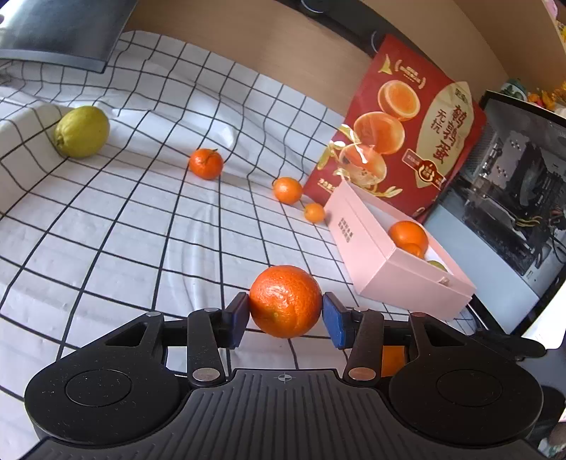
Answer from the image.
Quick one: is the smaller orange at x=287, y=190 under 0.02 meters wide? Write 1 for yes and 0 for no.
0
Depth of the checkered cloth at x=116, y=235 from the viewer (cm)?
About 17.2 centimeters.
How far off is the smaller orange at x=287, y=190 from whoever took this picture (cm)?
About 37.4 centimeters.
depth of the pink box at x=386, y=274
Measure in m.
About 0.261 meters.
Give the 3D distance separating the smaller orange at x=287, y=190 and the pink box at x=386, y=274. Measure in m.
About 0.183 meters.
